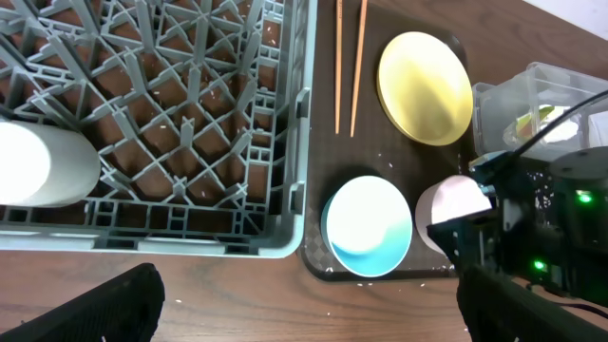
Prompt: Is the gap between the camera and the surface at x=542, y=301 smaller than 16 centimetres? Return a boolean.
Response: True

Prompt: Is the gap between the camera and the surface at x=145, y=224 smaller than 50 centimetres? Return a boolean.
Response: True

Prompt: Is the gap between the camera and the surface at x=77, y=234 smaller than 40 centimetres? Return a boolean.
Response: True

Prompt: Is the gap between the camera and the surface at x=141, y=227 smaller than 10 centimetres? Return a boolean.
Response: False

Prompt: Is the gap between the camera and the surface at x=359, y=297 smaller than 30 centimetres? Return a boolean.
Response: False

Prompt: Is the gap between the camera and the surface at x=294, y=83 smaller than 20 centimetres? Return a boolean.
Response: False

